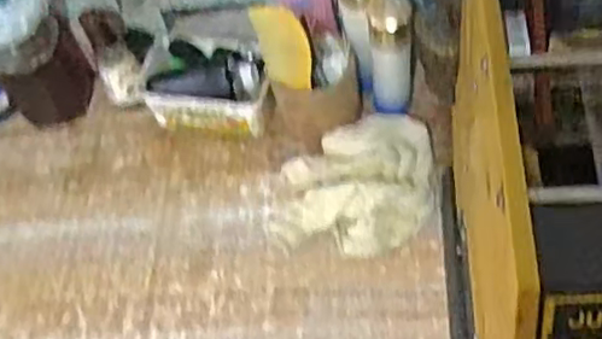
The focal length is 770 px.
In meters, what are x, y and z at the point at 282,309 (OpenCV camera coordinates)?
(-0.016, 0.135, 0.762)

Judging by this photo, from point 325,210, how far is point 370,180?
5.7 cm

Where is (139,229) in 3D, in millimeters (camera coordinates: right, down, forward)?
(-165, 61, 828)

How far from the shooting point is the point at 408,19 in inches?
28.91

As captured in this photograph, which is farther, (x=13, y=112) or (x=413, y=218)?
(x=13, y=112)

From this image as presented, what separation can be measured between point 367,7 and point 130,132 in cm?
31.5

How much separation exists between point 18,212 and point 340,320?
1.220ft

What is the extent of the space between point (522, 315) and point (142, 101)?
62.2 centimetres

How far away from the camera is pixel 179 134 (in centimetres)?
88.6

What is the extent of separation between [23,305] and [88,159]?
0.562 ft

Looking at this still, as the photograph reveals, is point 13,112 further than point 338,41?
Yes

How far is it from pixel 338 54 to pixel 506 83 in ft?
1.467

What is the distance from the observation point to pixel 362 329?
0.737m

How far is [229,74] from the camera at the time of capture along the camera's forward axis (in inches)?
32.91

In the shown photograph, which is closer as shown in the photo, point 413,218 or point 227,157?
point 413,218

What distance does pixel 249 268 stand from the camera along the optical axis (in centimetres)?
79.0

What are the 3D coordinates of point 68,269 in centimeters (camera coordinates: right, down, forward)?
(-23.1, 9.9, 81.5)

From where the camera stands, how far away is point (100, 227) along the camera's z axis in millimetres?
837

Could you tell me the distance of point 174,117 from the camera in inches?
34.38

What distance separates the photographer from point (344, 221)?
2.526 ft

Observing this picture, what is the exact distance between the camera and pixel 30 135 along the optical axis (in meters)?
0.917
